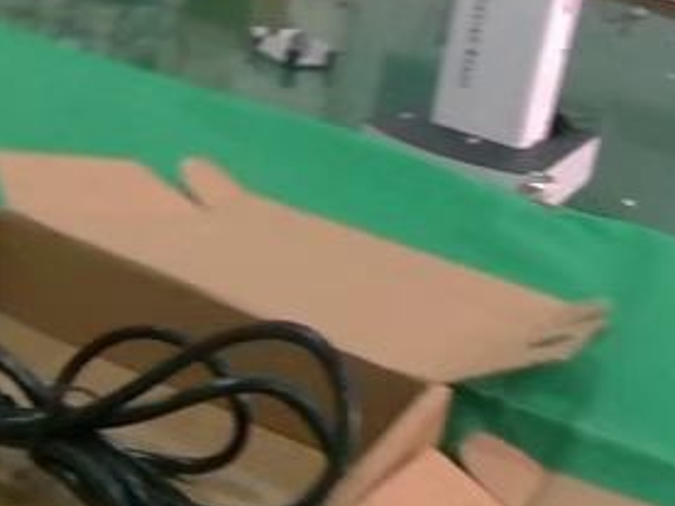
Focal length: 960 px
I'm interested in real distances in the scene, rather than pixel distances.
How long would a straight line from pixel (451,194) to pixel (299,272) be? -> 23.2 cm
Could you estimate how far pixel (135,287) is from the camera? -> 46.2 cm
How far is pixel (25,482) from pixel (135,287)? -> 10.3 cm
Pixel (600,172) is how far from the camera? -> 342.3 cm
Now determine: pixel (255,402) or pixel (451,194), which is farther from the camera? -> Pixel (451,194)
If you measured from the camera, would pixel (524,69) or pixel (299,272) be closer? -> Pixel (299,272)
